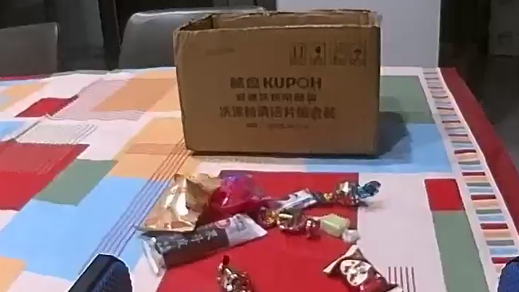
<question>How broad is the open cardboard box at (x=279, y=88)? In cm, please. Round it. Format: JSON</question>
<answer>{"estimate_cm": 23}</answer>
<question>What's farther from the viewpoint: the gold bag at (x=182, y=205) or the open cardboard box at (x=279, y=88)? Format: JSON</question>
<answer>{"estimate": "open cardboard box"}</answer>
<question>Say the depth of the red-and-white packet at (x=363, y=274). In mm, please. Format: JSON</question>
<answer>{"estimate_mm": 320}</answer>
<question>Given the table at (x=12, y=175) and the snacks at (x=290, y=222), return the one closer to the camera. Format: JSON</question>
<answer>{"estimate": "snacks"}</answer>
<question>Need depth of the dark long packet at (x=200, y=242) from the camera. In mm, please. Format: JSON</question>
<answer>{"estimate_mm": 367}</answer>
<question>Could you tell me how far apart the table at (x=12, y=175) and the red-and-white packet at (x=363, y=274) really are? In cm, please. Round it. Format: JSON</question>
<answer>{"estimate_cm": 48}</answer>
